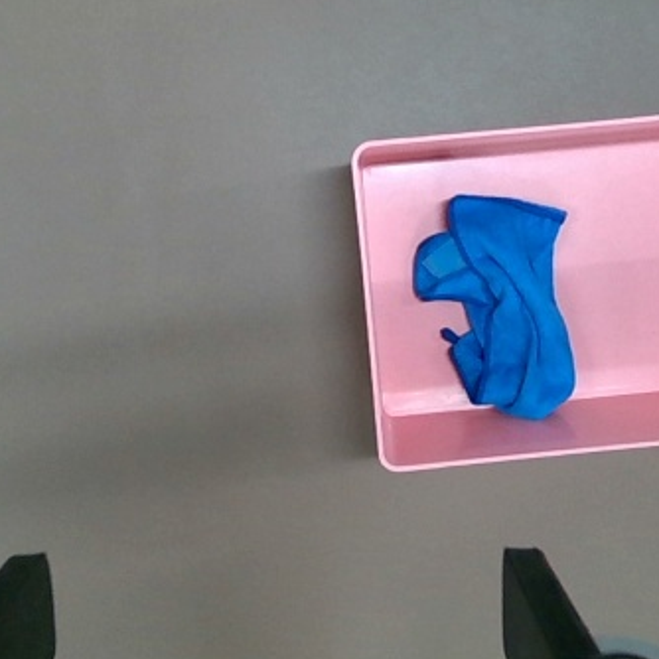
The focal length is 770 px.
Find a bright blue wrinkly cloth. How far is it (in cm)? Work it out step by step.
Position in the image: (488, 263)
Opposite edges: (486, 198), (498, 407)
Apparent span = sqrt((498 - 486)**2 + (407 - 198)**2) = 209 px
Real span ~ 16.9 cm
Distance from the camera = focal length * real span / apparent span = 770 * 16.9 / 209 = 62.3 cm
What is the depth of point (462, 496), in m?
0.666
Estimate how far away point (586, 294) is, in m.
0.639
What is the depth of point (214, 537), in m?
0.671
